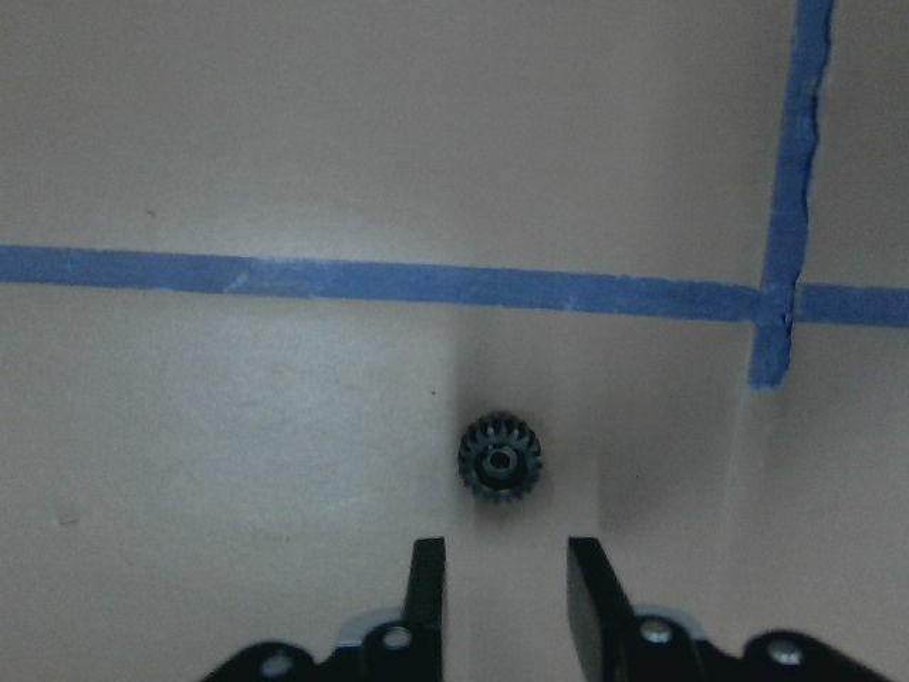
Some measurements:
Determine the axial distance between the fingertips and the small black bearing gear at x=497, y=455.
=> about 1.8 cm
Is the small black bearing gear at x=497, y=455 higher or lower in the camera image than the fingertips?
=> higher
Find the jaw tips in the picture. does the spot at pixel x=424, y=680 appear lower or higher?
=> lower
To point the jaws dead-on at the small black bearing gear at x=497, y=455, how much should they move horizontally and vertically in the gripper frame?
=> left 0.1 cm / up 2.6 cm
